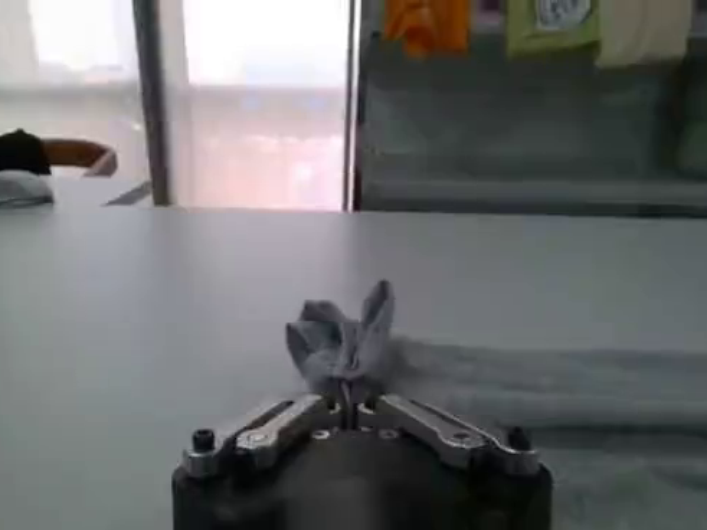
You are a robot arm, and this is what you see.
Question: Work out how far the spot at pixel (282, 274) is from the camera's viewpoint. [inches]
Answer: It's 16.5 in away.

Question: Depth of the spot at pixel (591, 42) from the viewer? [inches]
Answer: 40.8 in or so.

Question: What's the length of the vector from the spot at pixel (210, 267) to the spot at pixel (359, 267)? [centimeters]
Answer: Somewhere around 13.6 cm.

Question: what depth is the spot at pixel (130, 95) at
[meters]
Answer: It's roughly 1.635 m from the lens.

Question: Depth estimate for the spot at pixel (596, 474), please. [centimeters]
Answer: Roughly 21.7 cm from the viewpoint.

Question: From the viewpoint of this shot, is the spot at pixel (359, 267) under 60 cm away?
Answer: Yes

